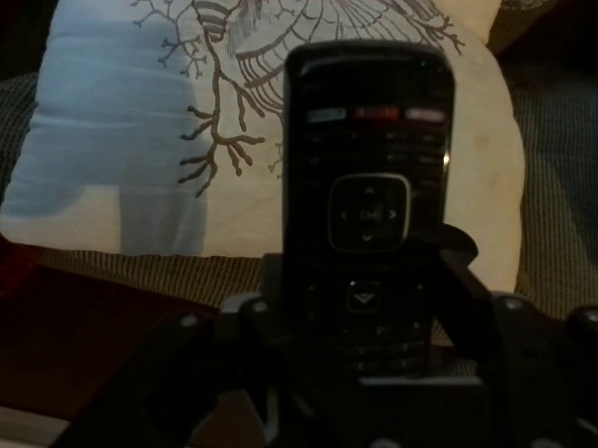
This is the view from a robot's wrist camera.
| the pillow near x=243, y=181 z distance from camera (m) | 0.323 |
| est. distance the surface at x=275, y=111 to the pillow near x=243, y=181 (m) | 0.055 |
| range to the remote near x=370, y=205 (m) | 0.149 |
| the surface at x=225, y=29 depth (m) | 0.320 |
